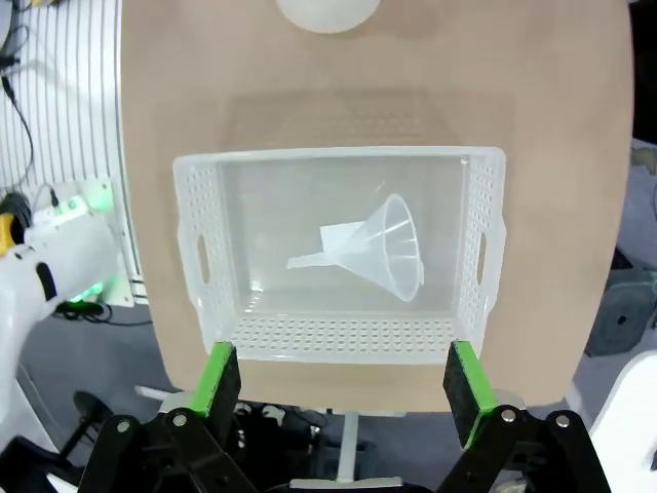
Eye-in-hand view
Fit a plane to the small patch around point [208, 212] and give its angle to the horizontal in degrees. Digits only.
87

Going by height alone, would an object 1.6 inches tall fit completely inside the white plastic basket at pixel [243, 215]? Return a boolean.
True

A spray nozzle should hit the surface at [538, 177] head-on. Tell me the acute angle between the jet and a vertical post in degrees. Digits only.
0

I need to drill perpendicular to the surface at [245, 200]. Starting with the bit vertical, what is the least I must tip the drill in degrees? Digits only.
0

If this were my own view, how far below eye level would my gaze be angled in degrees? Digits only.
69

